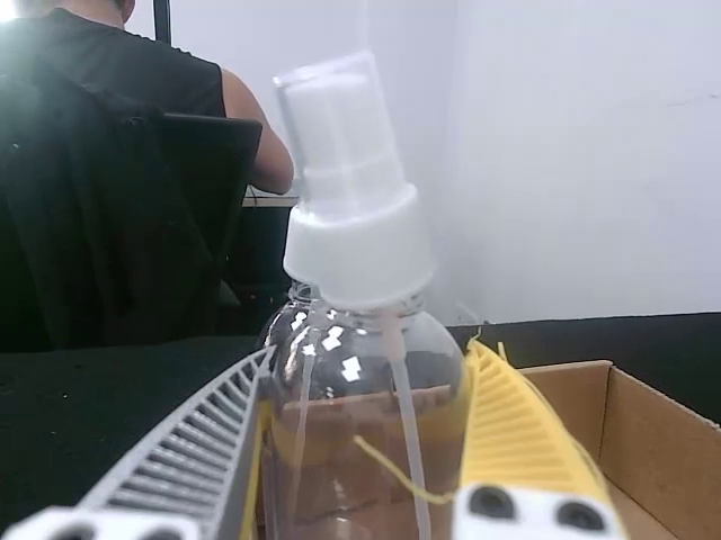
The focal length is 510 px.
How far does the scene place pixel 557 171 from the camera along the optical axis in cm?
106.7

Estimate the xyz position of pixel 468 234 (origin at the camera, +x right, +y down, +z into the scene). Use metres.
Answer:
(0.343, -0.083, 1.454)

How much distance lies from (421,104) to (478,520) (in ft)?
5.100

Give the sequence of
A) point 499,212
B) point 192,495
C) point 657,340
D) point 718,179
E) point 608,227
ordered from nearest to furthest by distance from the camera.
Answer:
1. point 192,495
2. point 657,340
3. point 718,179
4. point 608,227
5. point 499,212

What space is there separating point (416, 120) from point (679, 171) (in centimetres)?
86.9

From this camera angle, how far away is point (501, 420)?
99 millimetres

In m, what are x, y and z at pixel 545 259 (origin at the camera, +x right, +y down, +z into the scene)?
(0.431, -0.010, 1.114)

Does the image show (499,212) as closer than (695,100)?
No

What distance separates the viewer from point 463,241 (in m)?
1.486

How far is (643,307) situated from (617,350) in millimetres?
541

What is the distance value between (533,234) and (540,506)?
3.797 ft

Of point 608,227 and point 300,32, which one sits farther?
point 300,32

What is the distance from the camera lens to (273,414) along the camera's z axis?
0.364 feet

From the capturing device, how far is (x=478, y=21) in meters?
1.361

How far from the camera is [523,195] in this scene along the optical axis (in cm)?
118.8

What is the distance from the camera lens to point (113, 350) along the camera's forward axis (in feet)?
1.199

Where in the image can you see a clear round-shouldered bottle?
(361, 393)

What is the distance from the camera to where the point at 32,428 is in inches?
10.52
